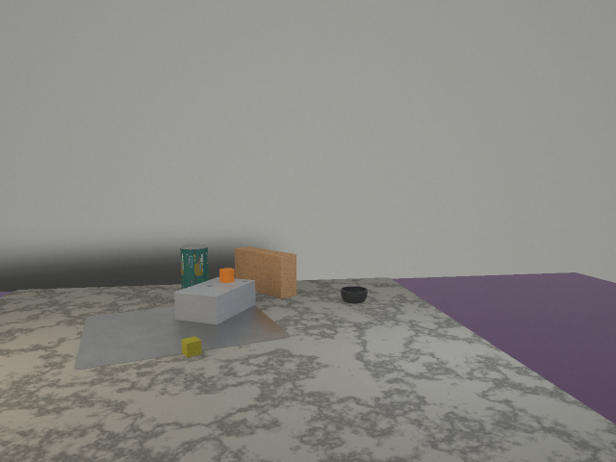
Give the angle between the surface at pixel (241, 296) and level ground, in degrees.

90 degrees

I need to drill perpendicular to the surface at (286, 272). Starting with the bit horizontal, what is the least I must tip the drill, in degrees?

0 degrees

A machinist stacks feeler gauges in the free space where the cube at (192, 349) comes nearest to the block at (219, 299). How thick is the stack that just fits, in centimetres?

13.3 centimetres

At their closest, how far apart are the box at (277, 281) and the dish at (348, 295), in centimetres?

11.5 centimetres

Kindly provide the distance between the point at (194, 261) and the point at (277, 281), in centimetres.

20.6 centimetres

